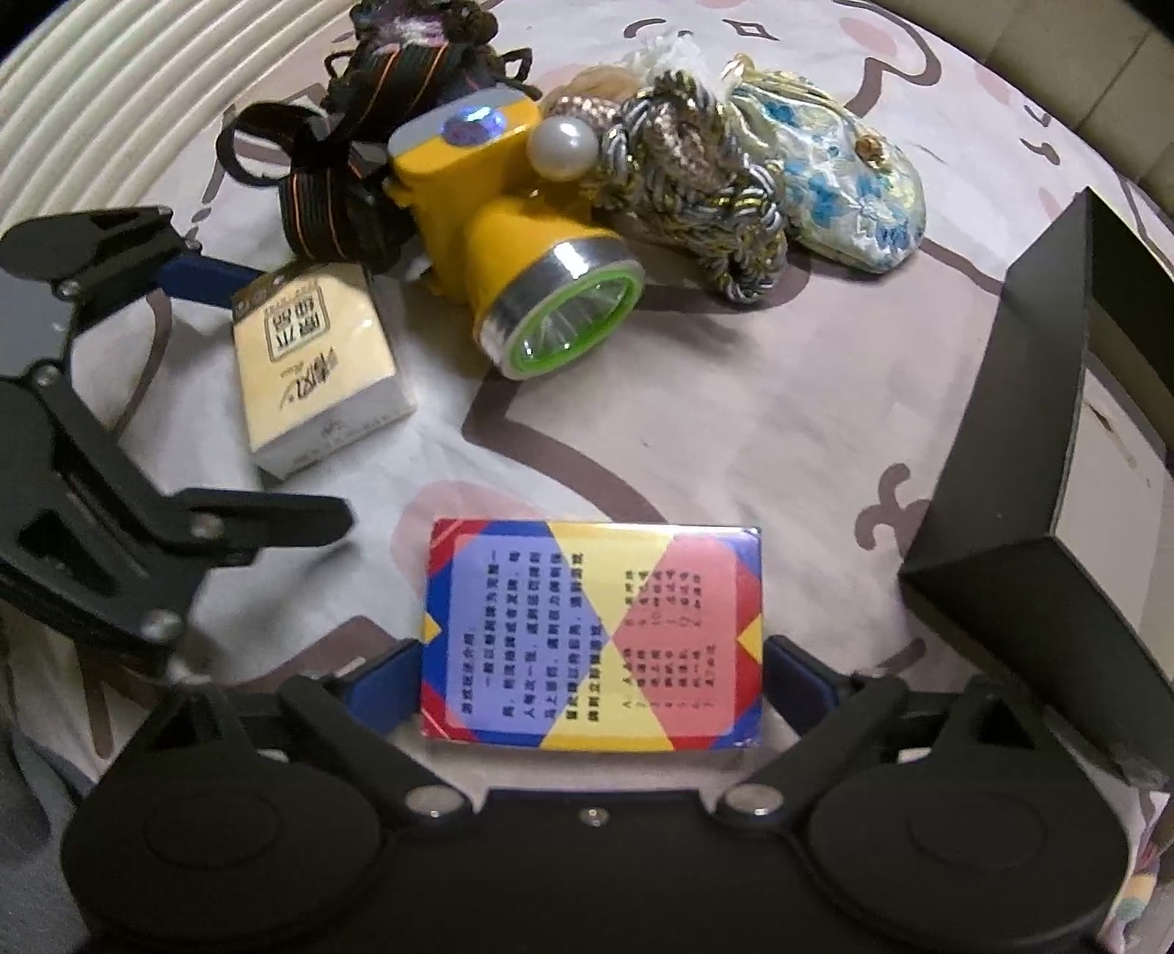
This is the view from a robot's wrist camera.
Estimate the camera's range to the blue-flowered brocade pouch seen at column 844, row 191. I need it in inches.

6.3 inches

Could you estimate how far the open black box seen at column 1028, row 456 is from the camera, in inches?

4.3 inches

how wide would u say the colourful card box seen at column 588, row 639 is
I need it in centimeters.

5.4 centimeters

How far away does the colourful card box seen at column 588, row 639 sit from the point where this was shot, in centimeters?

12.2 centimeters

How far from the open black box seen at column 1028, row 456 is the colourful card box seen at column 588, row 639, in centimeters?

12.2 centimeters

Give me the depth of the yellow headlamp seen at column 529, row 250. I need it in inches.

4.9 inches

